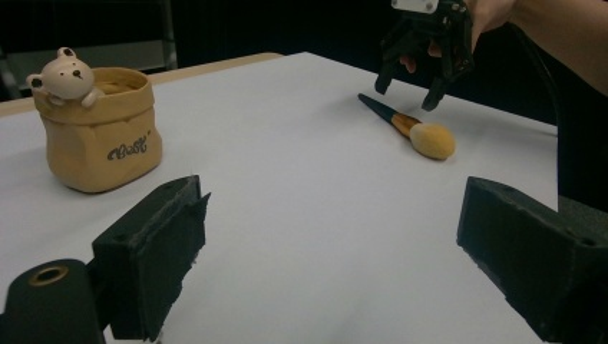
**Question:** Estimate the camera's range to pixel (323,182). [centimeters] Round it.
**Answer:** 30 centimeters

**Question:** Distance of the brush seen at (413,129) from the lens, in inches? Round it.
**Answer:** 15 inches

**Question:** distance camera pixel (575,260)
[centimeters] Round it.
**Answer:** 6 centimeters

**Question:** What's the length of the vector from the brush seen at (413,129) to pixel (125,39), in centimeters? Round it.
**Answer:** 175 centimeters

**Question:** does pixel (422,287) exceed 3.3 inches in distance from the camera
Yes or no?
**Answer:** Yes

